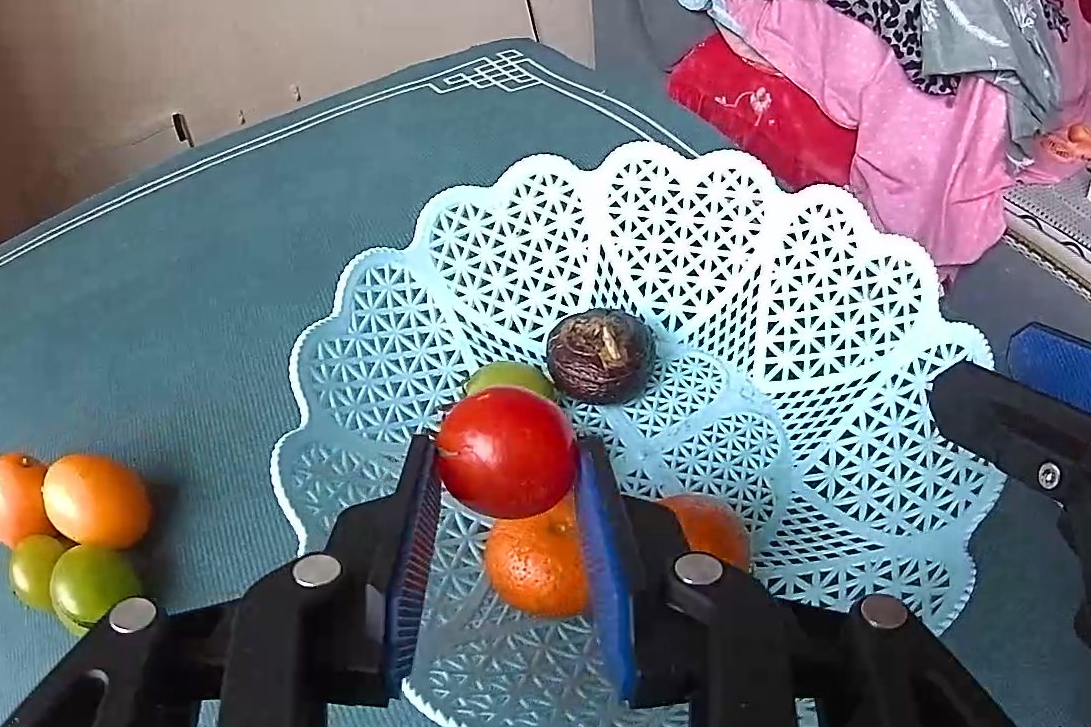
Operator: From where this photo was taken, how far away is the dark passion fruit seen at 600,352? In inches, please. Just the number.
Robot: 8
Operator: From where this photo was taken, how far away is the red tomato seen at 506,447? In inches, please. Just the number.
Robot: 4
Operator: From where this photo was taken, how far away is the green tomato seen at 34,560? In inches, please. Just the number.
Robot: 6
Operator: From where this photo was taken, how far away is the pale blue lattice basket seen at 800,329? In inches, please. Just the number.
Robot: 8
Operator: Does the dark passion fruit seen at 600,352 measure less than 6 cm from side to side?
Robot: Yes.
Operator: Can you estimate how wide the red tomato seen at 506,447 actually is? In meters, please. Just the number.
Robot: 0.03
